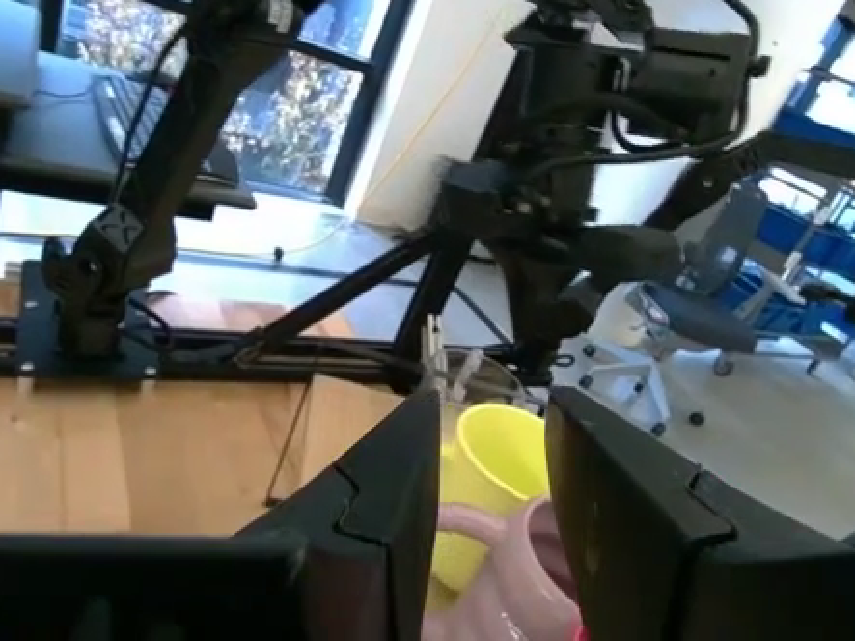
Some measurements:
Checking alignment with the mug at (518, 605): does the arm go left or right?
1: left 2: right
2
What's the tool-frame vertical offset between the gripper's line and the mug at (518, 605)?
1: 15.5 cm up 2: 15.5 cm down
2
Along the approach axis only, how far from the fingertips to the mug at (518, 605)?
1: 22.0 cm 2: 10.6 cm
2
